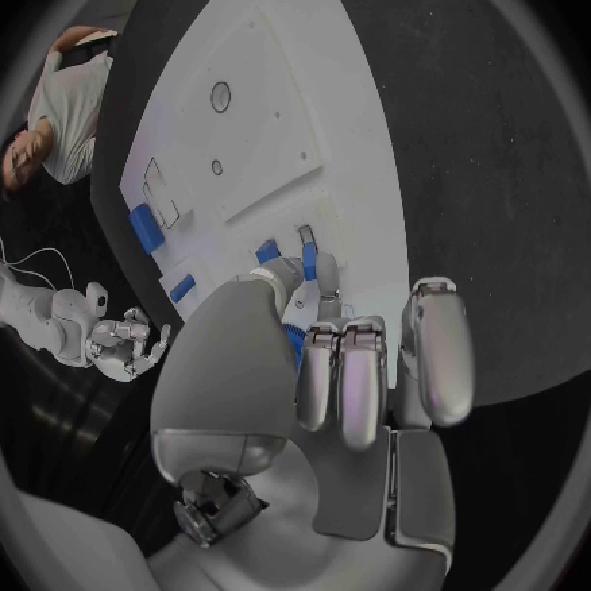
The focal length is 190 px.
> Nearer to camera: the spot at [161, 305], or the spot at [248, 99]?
spot at [248, 99]
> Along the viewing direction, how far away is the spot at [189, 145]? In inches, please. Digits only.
5.5
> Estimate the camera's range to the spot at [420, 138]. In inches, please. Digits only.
3.6
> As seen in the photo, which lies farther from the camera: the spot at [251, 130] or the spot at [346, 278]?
spot at [346, 278]
